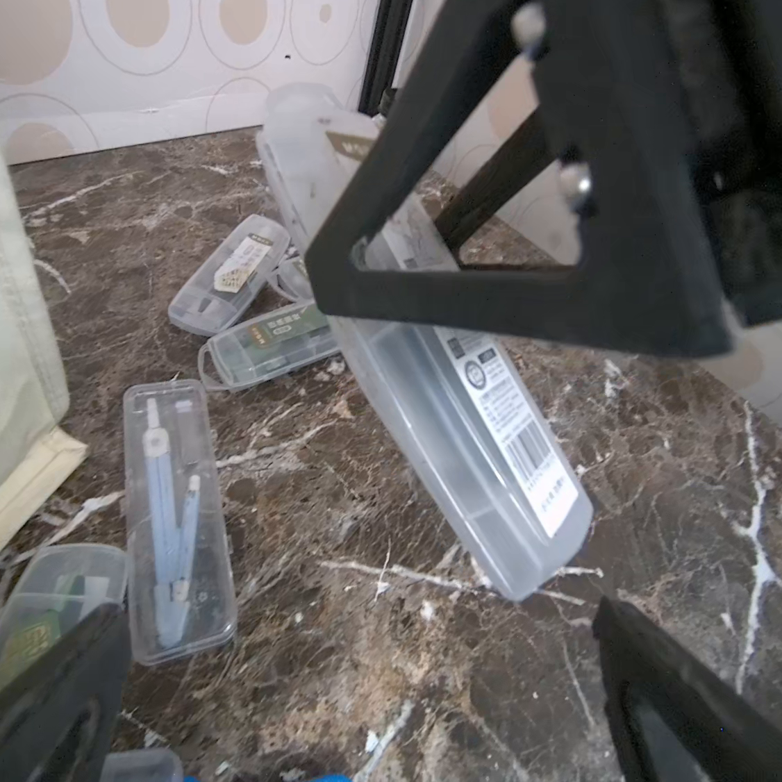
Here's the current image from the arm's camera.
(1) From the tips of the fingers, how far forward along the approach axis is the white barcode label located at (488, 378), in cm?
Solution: 3.9 centimetres.
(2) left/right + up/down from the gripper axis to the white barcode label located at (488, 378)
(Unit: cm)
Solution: 3.1 centimetres right and 3.3 centimetres up.
